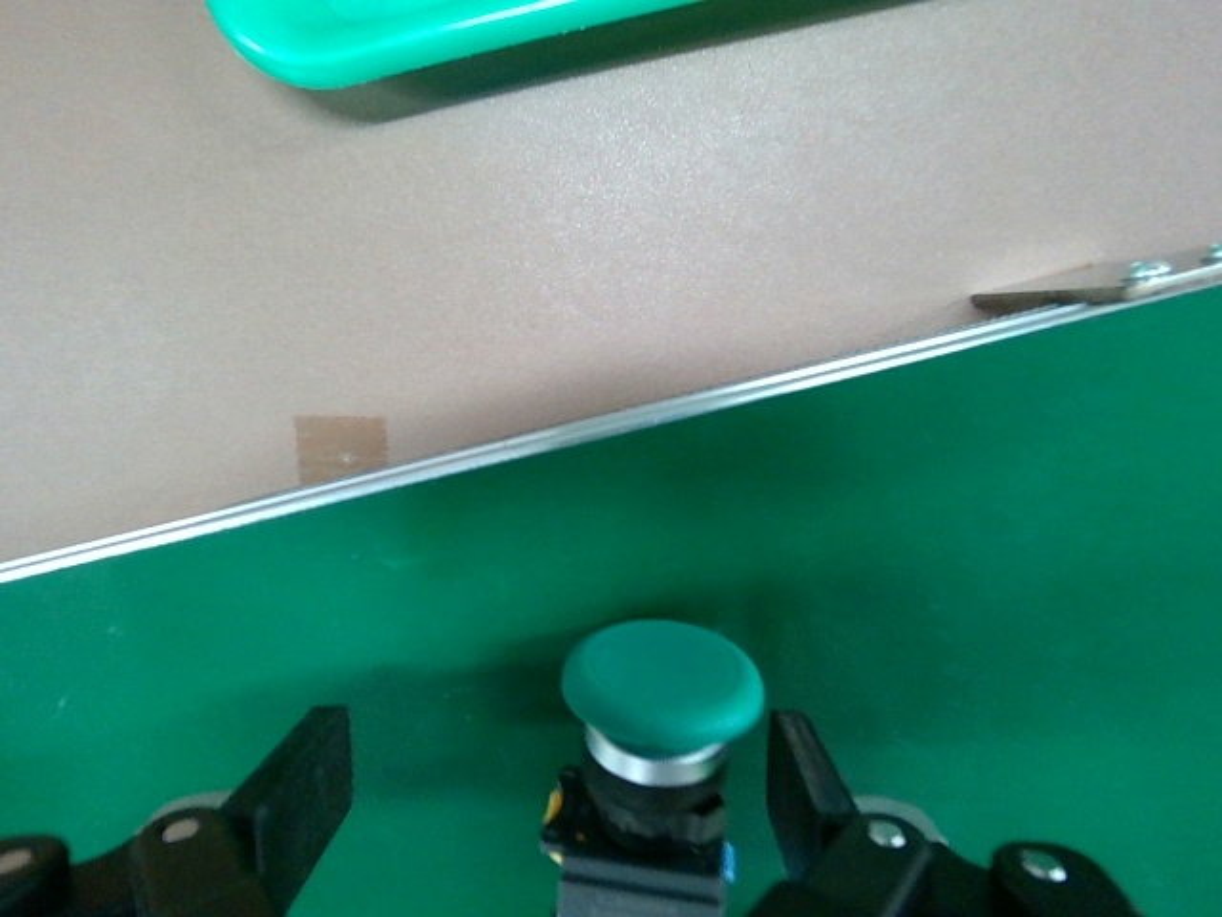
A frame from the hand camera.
Input: Would it be wrong to say the part of the green tray at column 312, row 42 is in the right half of the picture?
Output: yes
Input: Pulling the green tray at column 312, row 42 to centre it in the picture: is the trailing edge its right or left side?
Output: left
